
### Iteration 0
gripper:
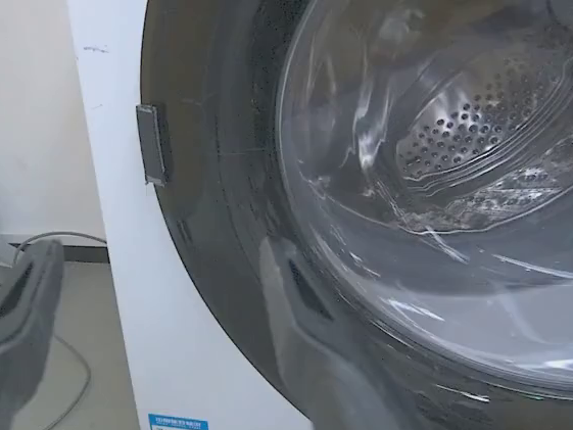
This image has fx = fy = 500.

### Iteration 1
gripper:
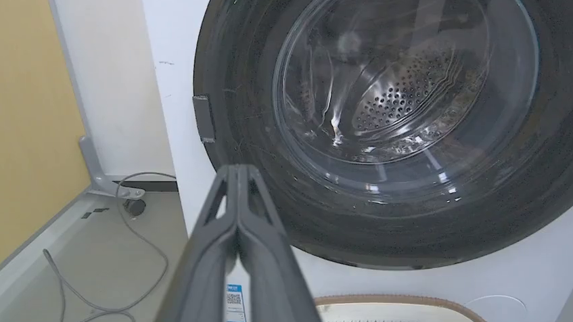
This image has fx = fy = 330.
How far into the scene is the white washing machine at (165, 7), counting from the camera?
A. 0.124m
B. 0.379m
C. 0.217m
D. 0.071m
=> B
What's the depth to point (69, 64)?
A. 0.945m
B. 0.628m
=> A
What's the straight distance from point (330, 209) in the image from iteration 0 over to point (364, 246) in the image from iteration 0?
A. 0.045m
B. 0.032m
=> A
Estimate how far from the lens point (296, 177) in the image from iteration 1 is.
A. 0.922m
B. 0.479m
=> B
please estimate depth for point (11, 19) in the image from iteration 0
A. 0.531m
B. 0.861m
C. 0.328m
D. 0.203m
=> B
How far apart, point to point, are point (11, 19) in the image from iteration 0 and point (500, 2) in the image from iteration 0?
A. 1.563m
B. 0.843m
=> B
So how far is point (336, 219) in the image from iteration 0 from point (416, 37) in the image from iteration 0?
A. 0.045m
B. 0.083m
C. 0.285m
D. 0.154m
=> D
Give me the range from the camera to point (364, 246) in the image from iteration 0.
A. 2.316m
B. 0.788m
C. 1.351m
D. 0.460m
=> D
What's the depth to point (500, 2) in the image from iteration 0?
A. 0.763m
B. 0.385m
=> B
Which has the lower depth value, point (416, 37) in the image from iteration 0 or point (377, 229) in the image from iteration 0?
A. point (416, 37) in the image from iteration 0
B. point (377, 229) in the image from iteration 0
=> A
